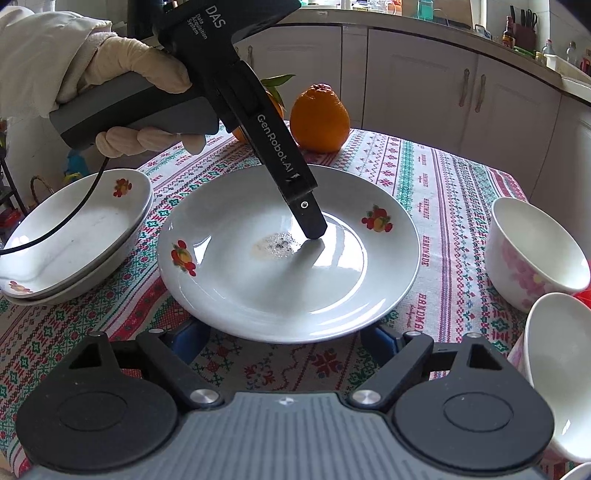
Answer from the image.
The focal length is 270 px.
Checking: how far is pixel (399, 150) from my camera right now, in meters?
0.375 m
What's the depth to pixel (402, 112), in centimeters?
81.6 cm
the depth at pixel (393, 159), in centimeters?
34.9 cm
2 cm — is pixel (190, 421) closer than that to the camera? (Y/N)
N
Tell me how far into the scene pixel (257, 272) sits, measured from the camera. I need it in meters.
0.174 m
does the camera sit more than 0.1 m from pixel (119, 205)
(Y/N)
Y
